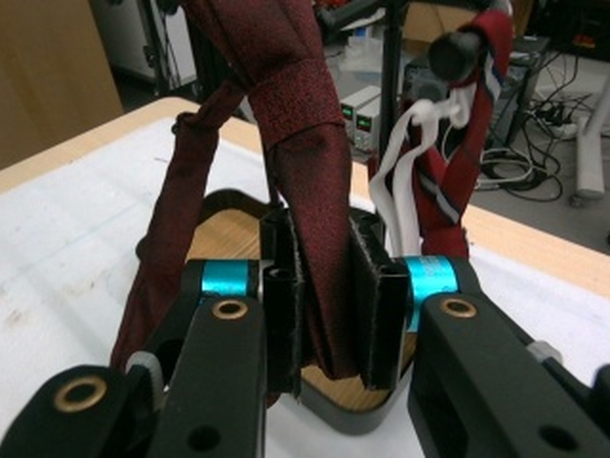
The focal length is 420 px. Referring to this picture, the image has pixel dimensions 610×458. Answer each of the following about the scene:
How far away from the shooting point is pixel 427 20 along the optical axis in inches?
86.08

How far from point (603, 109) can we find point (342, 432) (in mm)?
1668

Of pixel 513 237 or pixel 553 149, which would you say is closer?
pixel 513 237

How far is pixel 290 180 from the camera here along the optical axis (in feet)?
0.291

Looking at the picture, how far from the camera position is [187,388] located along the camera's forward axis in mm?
51

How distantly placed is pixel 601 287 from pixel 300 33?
0.320m

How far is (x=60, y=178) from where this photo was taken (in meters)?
0.416

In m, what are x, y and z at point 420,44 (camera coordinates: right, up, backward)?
(0.614, 0.990, -2.270)

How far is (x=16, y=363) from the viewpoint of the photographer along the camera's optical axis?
252mm

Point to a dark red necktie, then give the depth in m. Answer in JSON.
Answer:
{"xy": [304, 180], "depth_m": 0.088}

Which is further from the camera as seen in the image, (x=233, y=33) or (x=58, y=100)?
(x=58, y=100)

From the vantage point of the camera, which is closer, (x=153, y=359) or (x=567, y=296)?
(x=153, y=359)

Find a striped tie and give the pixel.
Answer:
(452,180)

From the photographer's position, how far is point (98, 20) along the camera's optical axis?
1.978 m

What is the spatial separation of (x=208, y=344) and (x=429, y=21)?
97.63 inches

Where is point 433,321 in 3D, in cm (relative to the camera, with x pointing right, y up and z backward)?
(2.0, -1.5, -6.8)

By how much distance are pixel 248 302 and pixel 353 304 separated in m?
0.030

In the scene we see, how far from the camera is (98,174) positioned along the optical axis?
0.418m

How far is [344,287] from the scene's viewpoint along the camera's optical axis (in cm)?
9.1
